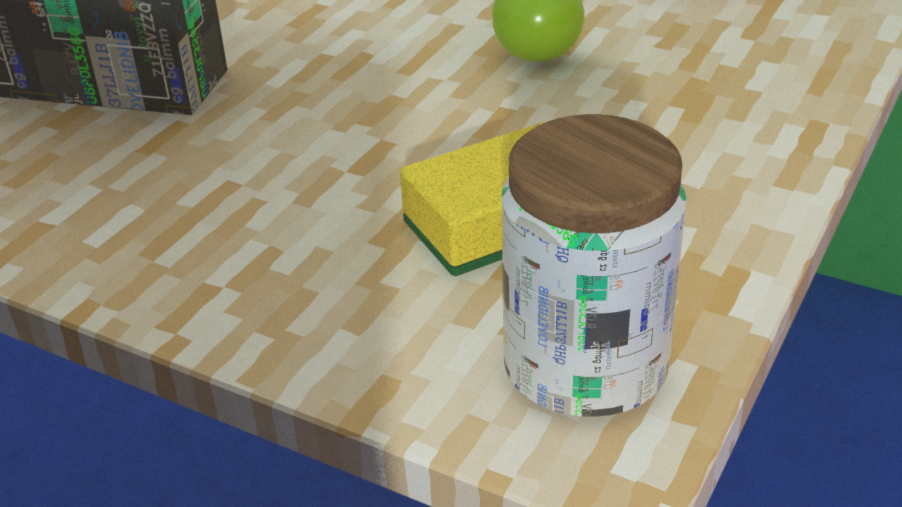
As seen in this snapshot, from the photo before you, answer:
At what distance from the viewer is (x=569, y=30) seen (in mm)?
788

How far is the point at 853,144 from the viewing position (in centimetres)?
72.1

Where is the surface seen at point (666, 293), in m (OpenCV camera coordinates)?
(0.094, 0.017, 0.512)

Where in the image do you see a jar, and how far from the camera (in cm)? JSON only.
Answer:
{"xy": [590, 263], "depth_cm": 48.3}

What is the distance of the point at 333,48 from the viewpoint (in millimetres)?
846

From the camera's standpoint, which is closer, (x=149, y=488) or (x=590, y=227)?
(x=590, y=227)

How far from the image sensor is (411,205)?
652 millimetres

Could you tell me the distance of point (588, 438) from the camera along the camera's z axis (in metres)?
0.54

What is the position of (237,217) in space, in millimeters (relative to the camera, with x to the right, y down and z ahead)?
(-125, -21, 683)

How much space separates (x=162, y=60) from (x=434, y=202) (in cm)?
24.1

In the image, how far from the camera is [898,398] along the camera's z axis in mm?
1697

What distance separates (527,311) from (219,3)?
50.1cm

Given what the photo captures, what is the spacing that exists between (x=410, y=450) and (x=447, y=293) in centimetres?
11.3

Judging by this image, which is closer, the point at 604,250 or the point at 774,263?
the point at 604,250

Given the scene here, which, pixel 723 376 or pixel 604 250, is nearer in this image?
pixel 604 250

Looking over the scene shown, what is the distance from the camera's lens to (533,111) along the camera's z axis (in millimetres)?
765

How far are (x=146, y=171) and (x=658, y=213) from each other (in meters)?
0.37

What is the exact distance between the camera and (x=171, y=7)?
73.0 centimetres
